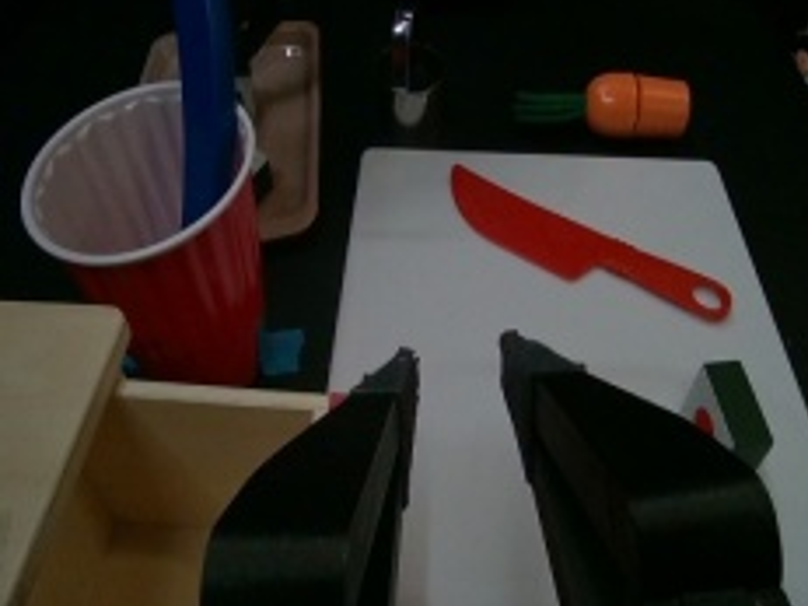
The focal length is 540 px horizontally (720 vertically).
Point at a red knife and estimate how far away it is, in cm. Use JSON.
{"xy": [578, 236], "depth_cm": 34.0}
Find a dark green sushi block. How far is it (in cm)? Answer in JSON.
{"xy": [736, 404], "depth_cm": 24.3}
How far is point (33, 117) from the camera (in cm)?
40.4
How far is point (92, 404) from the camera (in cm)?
17.4
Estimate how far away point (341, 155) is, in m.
0.39
